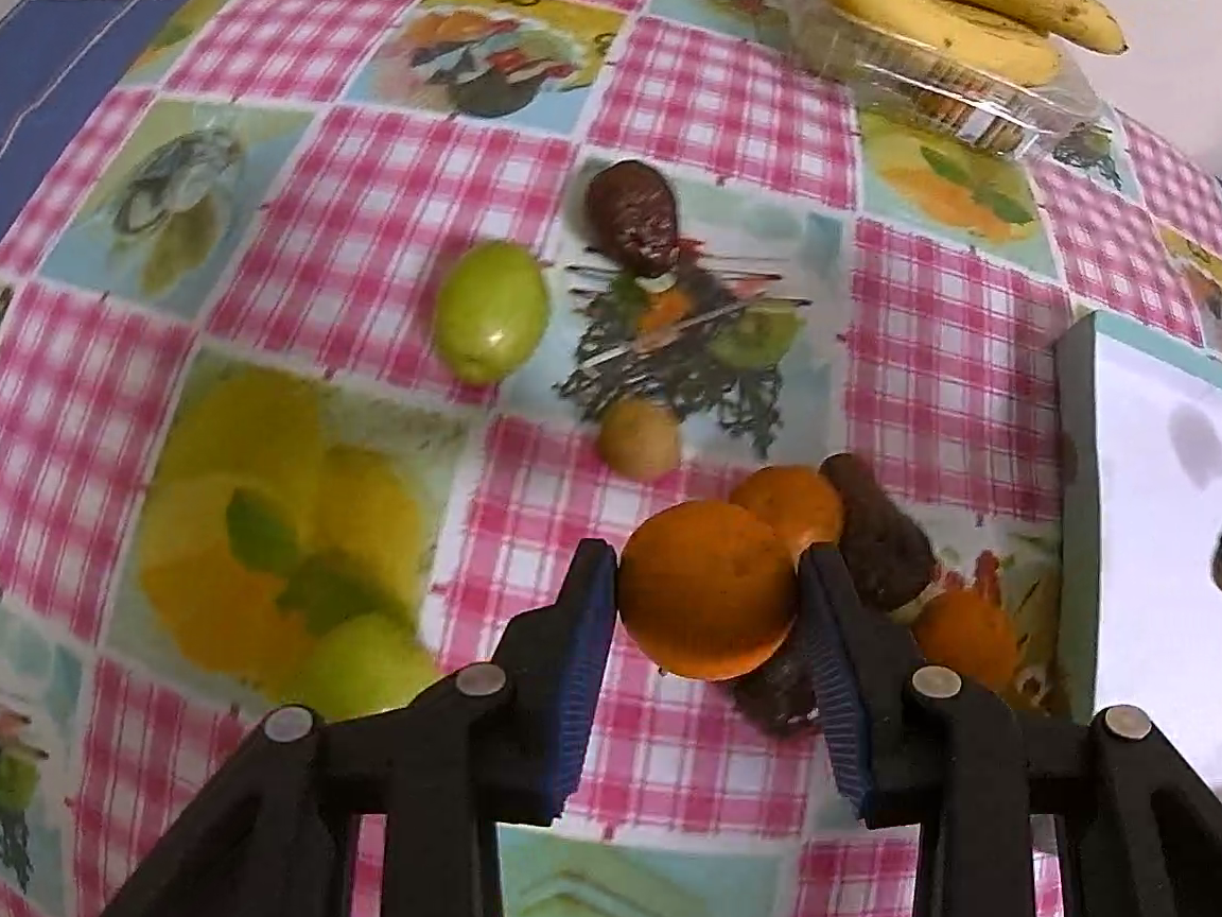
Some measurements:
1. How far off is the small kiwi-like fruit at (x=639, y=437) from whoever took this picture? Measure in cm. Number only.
19.7
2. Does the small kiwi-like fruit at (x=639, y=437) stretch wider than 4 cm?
No
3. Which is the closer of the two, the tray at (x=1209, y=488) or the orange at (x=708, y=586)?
orange
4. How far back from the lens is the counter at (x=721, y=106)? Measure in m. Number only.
0.292
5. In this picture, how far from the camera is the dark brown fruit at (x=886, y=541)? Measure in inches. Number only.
7.6
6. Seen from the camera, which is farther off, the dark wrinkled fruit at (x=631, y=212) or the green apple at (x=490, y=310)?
dark wrinkled fruit
